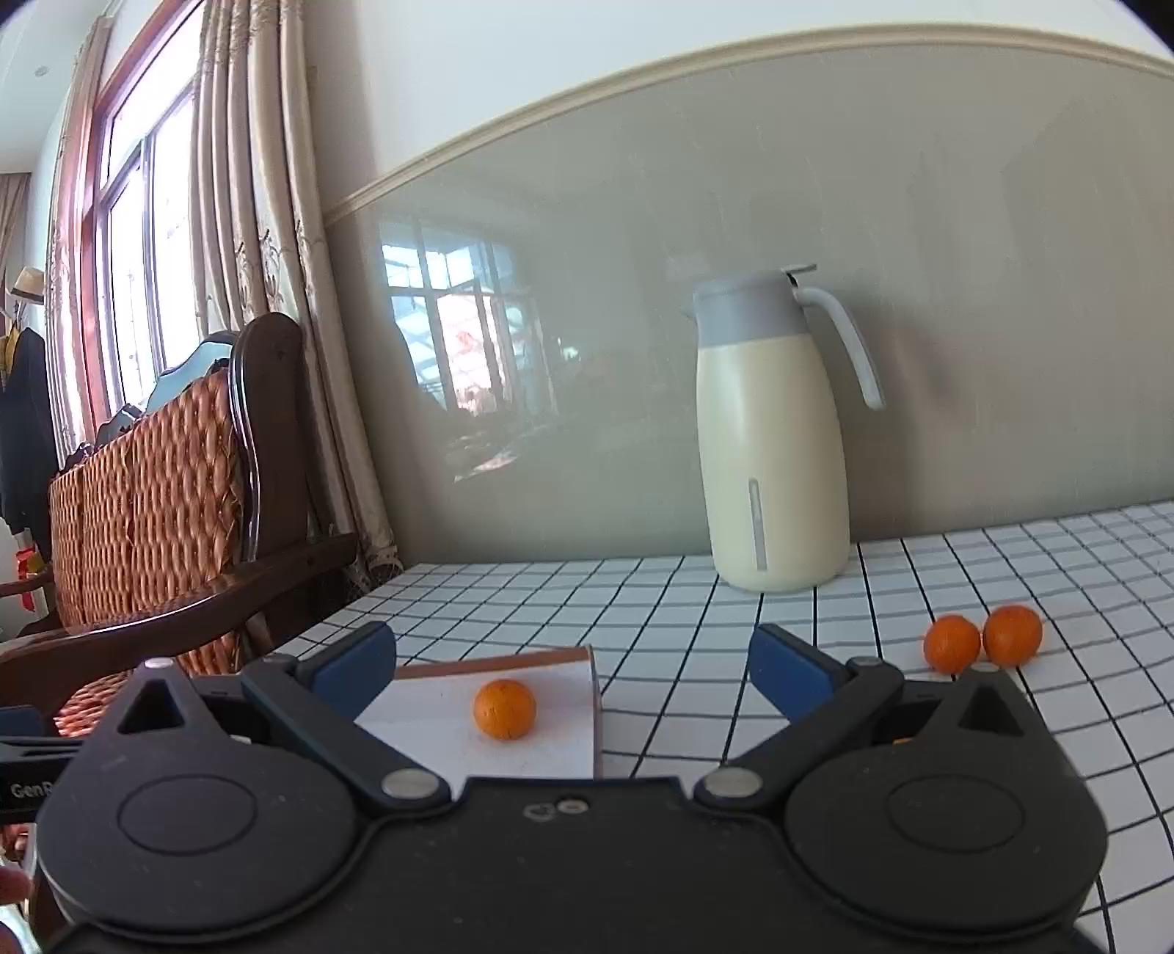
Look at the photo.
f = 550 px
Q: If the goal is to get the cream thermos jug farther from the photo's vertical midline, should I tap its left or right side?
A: left
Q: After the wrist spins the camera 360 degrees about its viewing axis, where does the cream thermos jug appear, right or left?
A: right
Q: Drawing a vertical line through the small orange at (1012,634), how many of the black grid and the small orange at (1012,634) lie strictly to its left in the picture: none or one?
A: one
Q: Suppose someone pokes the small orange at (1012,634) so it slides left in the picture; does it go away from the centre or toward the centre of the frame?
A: toward the centre
